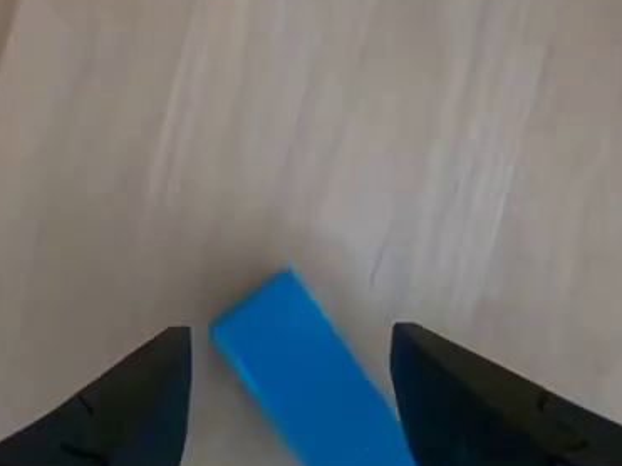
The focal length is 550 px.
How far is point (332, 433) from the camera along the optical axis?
0.121 meters

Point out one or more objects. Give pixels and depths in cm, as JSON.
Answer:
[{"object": "blue bar", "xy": [319, 396], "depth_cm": 12.3}]

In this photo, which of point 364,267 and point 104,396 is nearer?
point 104,396

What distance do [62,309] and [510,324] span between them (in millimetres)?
117

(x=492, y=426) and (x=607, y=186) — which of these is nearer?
(x=492, y=426)

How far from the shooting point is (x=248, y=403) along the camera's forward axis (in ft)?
0.453

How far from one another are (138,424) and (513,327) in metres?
0.110

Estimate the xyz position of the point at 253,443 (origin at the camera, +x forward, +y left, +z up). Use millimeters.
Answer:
(138, 15, -55)

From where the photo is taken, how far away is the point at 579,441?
0.065 metres

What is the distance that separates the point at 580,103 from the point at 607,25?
22mm

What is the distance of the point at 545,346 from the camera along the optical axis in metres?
0.148

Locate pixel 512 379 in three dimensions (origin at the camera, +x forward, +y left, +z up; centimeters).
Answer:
(8.4, -2.9, -2.2)

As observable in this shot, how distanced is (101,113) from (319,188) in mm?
61

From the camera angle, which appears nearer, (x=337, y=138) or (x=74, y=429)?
(x=74, y=429)

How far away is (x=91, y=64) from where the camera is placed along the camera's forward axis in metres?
0.141

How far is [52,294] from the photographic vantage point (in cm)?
13.5

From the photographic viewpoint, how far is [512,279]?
0.148 m

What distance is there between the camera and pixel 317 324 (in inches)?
4.99
